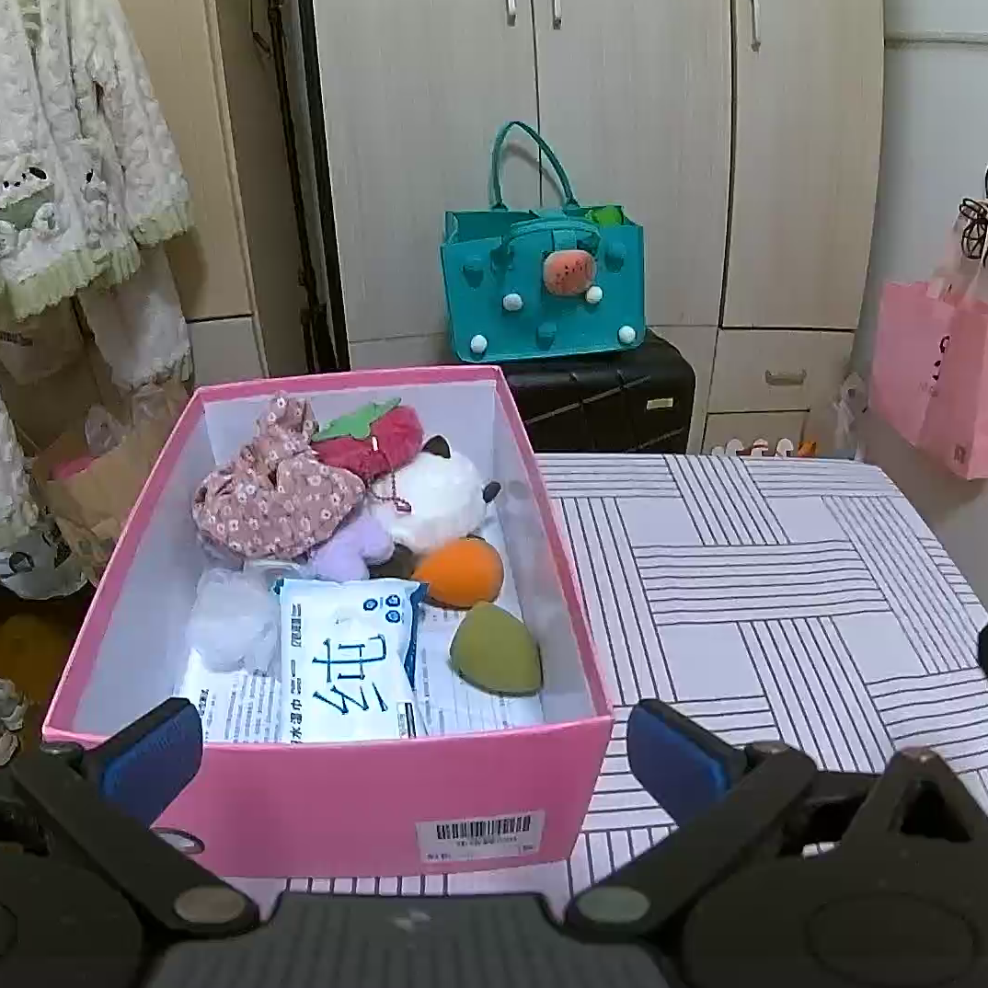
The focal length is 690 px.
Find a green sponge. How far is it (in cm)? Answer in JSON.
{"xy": [494, 652], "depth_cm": 35.2}
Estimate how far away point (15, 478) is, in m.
0.84
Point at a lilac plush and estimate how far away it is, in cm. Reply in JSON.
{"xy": [361, 545], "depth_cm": 38.8}
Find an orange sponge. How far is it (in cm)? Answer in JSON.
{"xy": [464, 573], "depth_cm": 39.7}
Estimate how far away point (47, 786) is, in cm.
8.0
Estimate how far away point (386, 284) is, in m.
1.08
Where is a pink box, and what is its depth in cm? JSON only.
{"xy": [331, 810], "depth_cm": 23.6}
